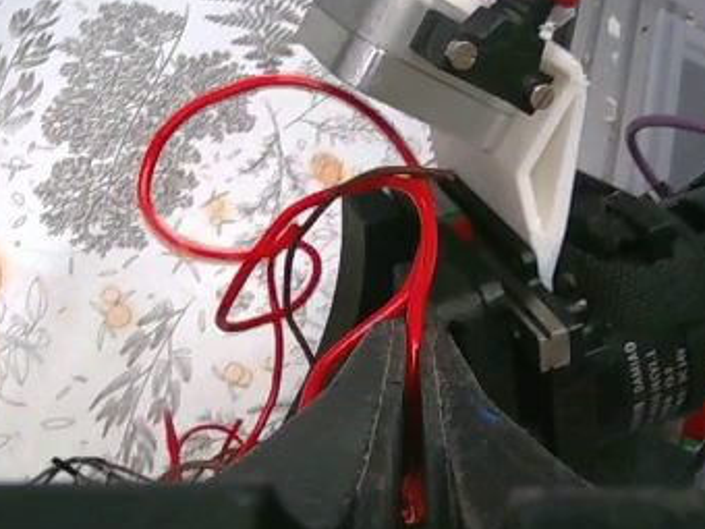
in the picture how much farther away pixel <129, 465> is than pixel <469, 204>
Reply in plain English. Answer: The extra depth of pixel <129, 465> over pixel <469, 204> is 18.3 centimeters.
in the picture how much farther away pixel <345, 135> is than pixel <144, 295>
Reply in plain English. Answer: The extra depth of pixel <345, 135> over pixel <144, 295> is 7.0 centimeters.
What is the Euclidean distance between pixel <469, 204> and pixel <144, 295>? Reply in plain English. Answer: The real-world distance between pixel <469, 204> and pixel <144, 295> is approximately 25.1 centimeters.
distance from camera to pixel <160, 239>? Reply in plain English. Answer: As far as I can tell, pixel <160, 239> is 41.4 centimeters from the camera.
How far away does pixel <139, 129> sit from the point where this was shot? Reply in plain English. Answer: From the viewpoint of this photo, pixel <139, 129> is 43.5 centimeters away.
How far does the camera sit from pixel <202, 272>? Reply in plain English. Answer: Pixel <202, 272> lies at roughly 41.3 centimeters from the camera.
